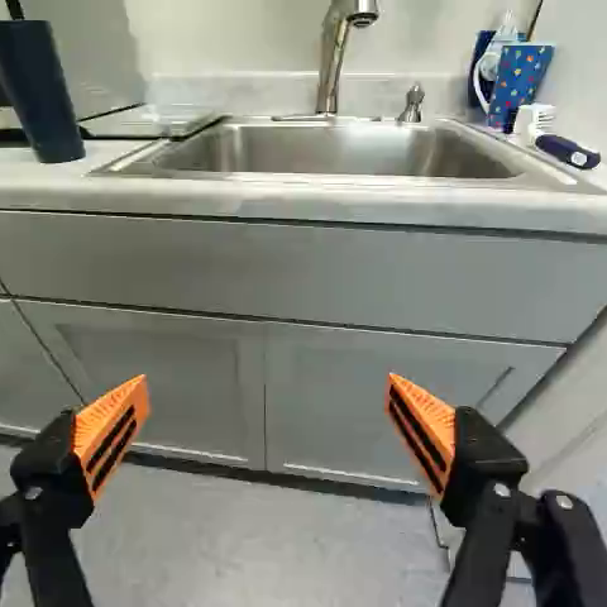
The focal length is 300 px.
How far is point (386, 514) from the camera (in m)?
0.750
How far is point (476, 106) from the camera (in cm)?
64.9
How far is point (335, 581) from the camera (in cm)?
65.7
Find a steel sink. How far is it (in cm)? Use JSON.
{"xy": [354, 152], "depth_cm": 67.8}
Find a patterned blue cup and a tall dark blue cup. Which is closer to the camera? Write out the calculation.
Patterned blue cup: pixel (517, 82), depth ≈ 53.9 cm
Tall dark blue cup: pixel (36, 90), depth ≈ 38.0 cm
Comparison: 38.0 < 53.9
Answer: tall dark blue cup
